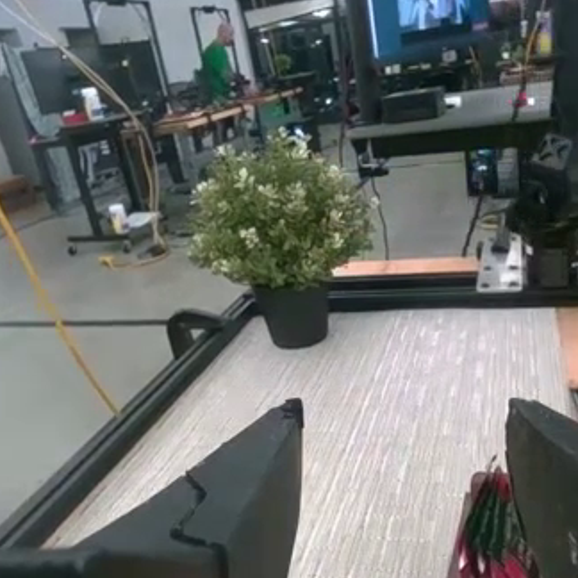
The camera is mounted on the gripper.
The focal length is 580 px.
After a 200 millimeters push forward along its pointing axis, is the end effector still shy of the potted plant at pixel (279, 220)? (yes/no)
Yes.
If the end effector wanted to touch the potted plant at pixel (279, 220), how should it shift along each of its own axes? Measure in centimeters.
left by 7.2, down by 4.4, forward by 43.2
